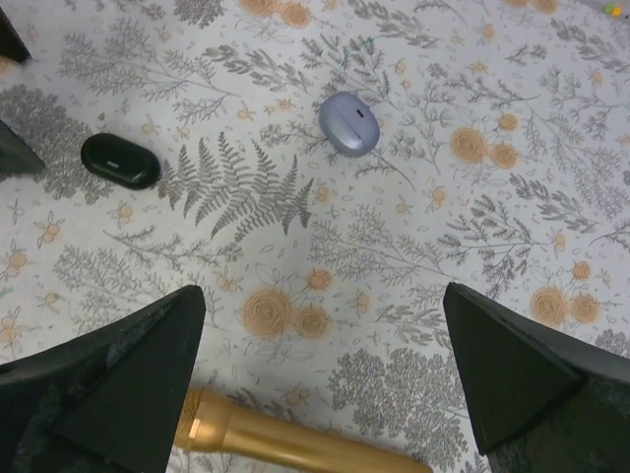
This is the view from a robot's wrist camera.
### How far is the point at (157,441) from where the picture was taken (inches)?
4.3 inches

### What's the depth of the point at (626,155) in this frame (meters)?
0.464 meters

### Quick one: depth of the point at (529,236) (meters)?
0.430 meters

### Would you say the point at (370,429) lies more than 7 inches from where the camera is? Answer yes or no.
Yes

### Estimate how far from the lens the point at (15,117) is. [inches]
15.0 inches

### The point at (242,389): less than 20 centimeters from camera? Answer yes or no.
No

